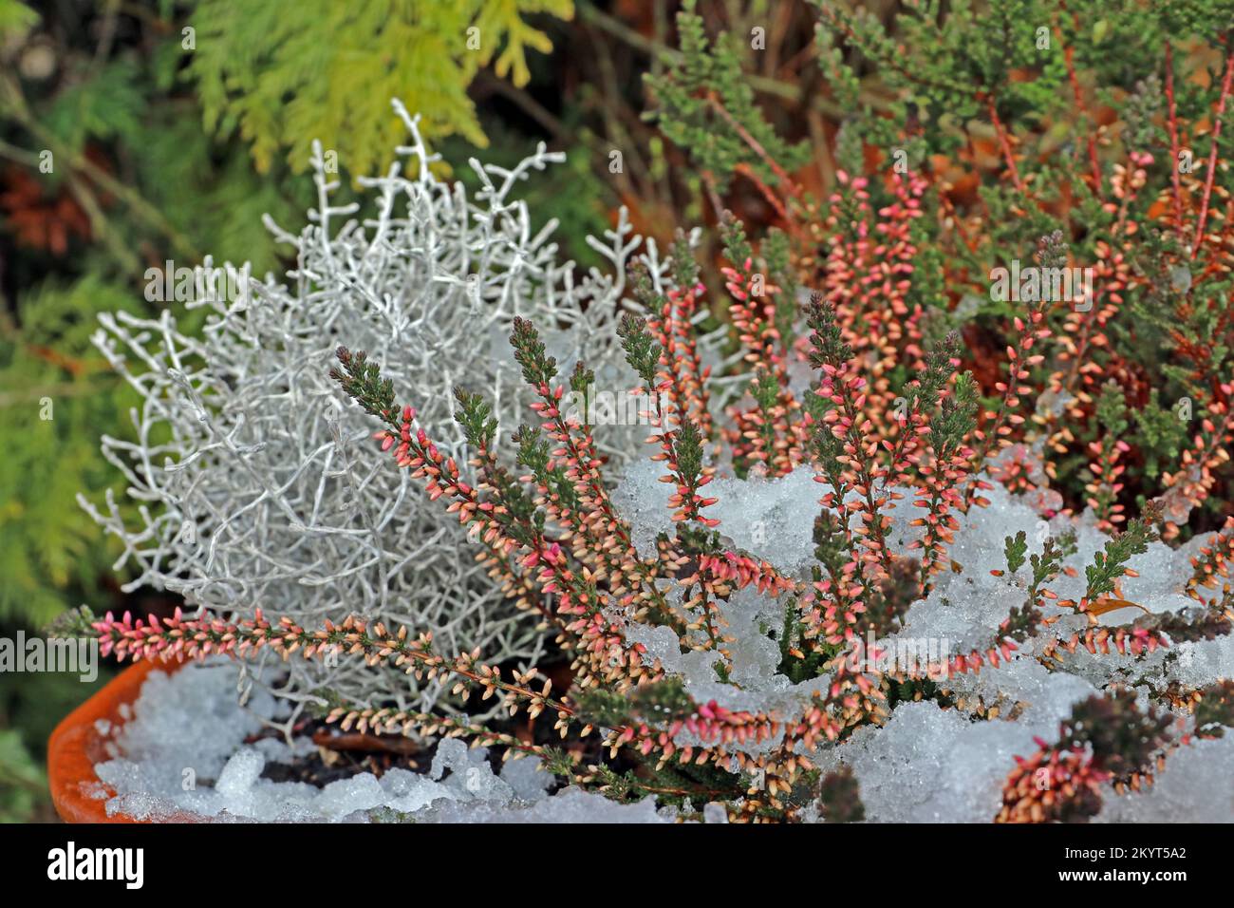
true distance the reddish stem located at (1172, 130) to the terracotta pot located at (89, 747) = 36.7 cm
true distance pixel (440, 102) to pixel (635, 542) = 25.8 cm
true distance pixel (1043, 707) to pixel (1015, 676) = 1.2 cm
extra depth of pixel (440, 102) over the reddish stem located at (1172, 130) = 14.9 cm
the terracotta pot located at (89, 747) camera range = 52.8 cm
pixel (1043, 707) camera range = 42.3 cm
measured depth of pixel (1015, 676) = 43.1 cm
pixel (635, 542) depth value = 45.9 cm
